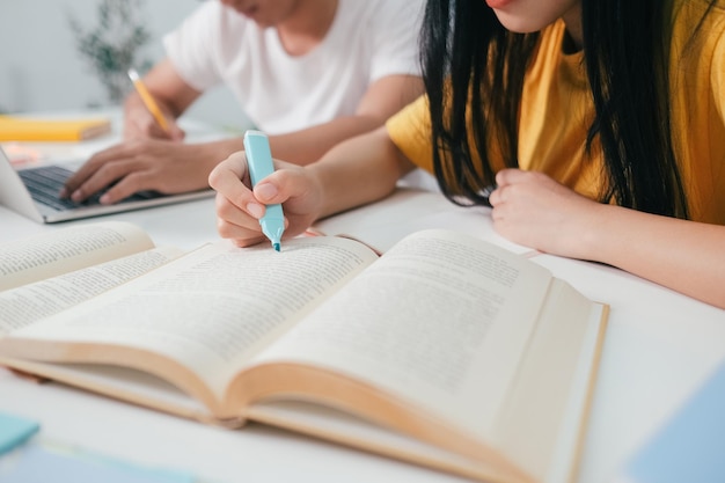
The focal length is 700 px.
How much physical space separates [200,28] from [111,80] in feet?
4.16

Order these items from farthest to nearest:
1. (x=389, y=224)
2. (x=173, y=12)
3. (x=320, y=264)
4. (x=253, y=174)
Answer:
(x=173, y=12)
(x=389, y=224)
(x=253, y=174)
(x=320, y=264)

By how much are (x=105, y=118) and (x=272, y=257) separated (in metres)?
1.08

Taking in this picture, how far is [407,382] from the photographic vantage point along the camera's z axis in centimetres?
35

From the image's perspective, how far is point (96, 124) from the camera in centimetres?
138

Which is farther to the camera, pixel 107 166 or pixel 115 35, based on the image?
pixel 115 35

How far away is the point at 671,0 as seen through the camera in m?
0.68

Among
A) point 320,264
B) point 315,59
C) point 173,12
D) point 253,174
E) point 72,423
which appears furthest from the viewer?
point 173,12

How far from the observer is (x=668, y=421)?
36 centimetres

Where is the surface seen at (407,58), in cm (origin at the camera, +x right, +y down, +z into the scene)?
(8, -33, 126)

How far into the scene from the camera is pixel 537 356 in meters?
0.42

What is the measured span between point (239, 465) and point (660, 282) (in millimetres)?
408

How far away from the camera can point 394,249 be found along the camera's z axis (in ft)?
1.80

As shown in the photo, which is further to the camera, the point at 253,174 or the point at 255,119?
the point at 255,119

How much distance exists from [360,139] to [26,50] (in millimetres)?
2148

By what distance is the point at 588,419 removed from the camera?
40 cm

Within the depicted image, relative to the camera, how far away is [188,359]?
15.2 inches

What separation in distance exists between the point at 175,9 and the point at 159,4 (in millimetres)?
65

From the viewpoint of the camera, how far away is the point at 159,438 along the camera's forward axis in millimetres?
375

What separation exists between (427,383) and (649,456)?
0.36 ft

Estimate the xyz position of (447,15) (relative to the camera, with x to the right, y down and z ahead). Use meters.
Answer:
(0.10, -0.27, 0.83)

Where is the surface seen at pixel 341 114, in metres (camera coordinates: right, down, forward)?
(-0.04, -0.26, 1.41)

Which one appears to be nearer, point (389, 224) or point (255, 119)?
point (389, 224)
